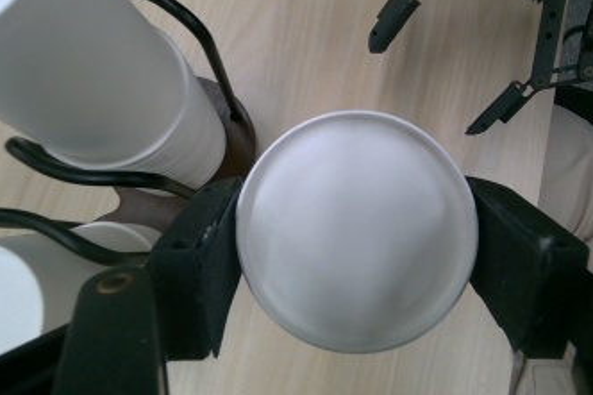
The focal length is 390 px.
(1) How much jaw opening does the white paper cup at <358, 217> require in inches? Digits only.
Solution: 2.1
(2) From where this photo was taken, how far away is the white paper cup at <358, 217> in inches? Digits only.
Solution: 3.4
